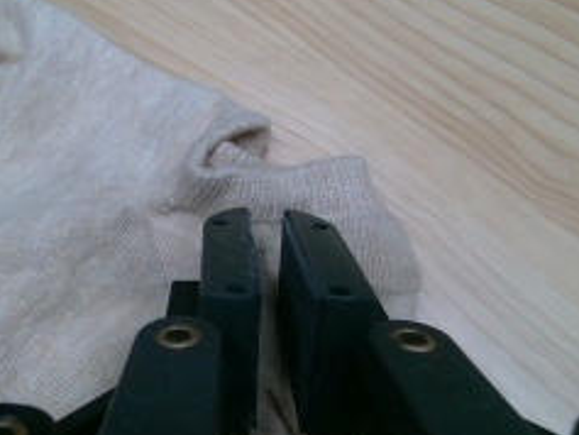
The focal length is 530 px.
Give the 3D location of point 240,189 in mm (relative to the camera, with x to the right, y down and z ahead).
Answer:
(-10, -6, 109)

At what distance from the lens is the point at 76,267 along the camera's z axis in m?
0.094

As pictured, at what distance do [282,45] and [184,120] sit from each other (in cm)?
4.6

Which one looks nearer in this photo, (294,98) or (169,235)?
(169,235)

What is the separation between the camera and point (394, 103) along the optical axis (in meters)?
0.144

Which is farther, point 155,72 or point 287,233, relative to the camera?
point 155,72

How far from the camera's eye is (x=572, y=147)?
5.56 inches

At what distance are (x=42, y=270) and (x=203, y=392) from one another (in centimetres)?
5.1

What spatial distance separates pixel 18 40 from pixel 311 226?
94 millimetres

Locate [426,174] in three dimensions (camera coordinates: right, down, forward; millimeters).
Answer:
(32, -10, 133)

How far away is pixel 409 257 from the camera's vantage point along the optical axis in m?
0.109

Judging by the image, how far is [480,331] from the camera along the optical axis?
11.4cm

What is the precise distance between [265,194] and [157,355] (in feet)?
0.173

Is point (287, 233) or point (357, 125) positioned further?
point (357, 125)

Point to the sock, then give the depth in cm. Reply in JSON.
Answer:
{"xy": [8, 189], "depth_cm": 10.4}

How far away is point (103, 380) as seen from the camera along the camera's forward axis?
0.280ft

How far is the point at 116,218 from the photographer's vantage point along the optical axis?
10.0cm

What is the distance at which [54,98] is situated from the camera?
0.122 m
